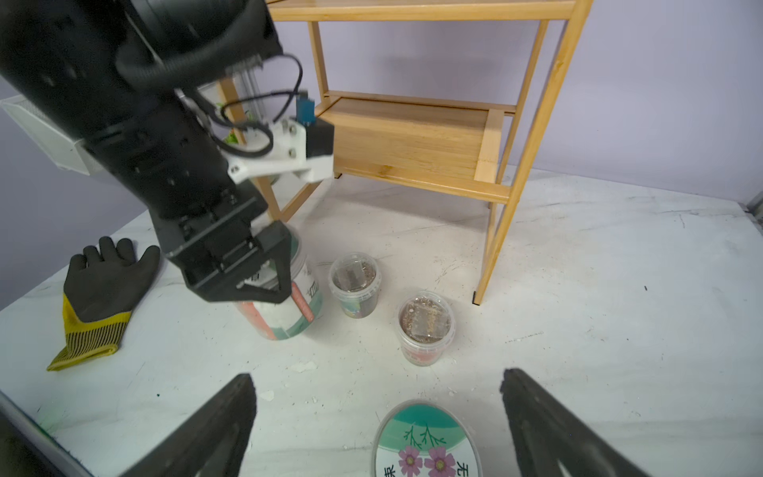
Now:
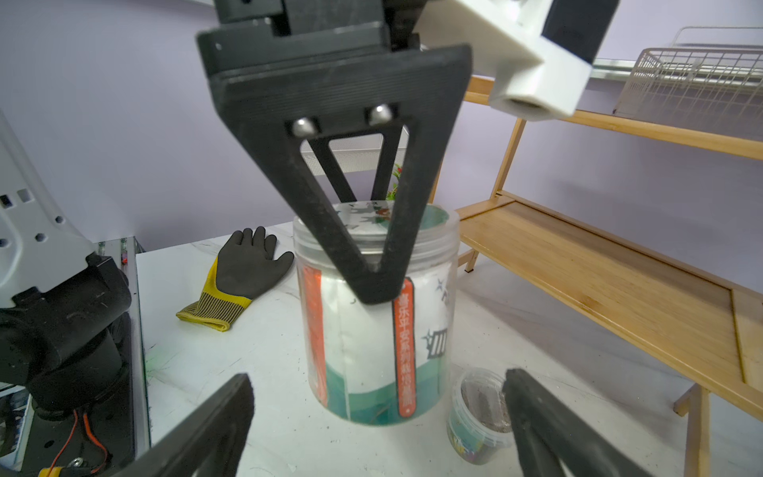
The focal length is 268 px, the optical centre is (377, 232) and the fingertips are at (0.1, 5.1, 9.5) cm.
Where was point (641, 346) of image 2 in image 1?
[418, 186]
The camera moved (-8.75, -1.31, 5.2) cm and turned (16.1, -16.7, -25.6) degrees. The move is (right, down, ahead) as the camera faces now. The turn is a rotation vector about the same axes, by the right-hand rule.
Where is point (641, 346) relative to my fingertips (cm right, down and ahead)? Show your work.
In image 1: (418, 186)
Lens distortion: small
Corrected for the turn = (418, 186) rotated by (-16.1, 16.7, 25.6) degrees = (503, 302)
Disparity in x = 503 - 641 = -138 px
Pixels from centre = 503 - 377 = 126 px
Depth = (focal length × move right - pixels from centre × move ahead) / disparity = (268 × (-8.75) - 126 × 5.2) / (-138) = (-2345 - 655.2) / (-138) = -3000.2 / (-138) = 21.7 cm
Right of the camera ≈ 21.5 cm
Down from the camera ≈ 8.6 cm
Offset = (right, down, depth) - fingertips = (21.5, 8.6, 21.7) - (0.1, 5.1, 9.5) = (21.4, 3.5, 12.2) cm
Between the fingers? no
